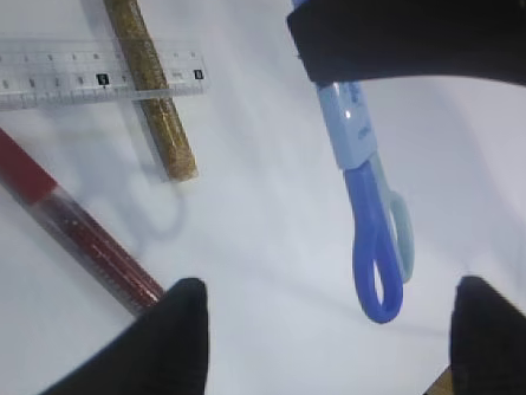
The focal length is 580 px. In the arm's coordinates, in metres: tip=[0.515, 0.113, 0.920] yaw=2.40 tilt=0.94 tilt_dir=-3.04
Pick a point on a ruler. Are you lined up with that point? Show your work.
Ruler: at (4, 73)
Spot straight below the gripper: (59, 322)
Gap right in the picture ≈ -0.036 m
Gap up in the picture ≈ 0.096 m
Picture right, in the arm's axes = (cos(yaw), sin(yaw)) = (cos(2.40), sin(2.40)) = (-0.737, 0.675)
Picture up, in the arm's axes = (-sin(yaw), cos(yaw)) = (-0.675, -0.737)
Move = gap right · picture right + gap up · picture up = -0.036 · (-0.737, 0.675) + 0.096 · (-0.675, -0.737) = (-0.038, -0.095) m
New position = tip + move = (0.515, 0.113) + (-0.038, -0.095) = (0.477, 0.018) m
Distance to move = √((-0.038)² + (-0.095)²) = 0.102 m
Lined up (within 0.02 m)? 0.102 ≥ 0.02, so no
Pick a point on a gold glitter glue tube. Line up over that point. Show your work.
Gold glitter glue tube: at (122, 5)
Spot straight below the gripper: (59, 322)
Gap right in the picture ≈ 0.008 m
Gap up in the picture ≈ 0.144 m
Picture right, in the arm's axes = (cos(yaw), sin(yaw)) = (cos(2.40), sin(2.40)) = (-0.737, 0.675)
Picture up, in the arm's axes = (-sin(yaw), cos(yaw)) = (-0.675, -0.737)
Move = gap right · picture right + gap up · picture up = 0.008 · (-0.737, 0.675) + 0.144 · (-0.675, -0.737) = (-0.103, -0.101) m
New position = tip + move = (0.515, 0.113) + (-0.103, -0.101) = (0.412, 0.012) m
Distance to move = √((-0.103)² + (-0.101)²) = 0.144 m
Lined up before moving (within 0.02 m)? 0.144 ≥ 0.02, so no
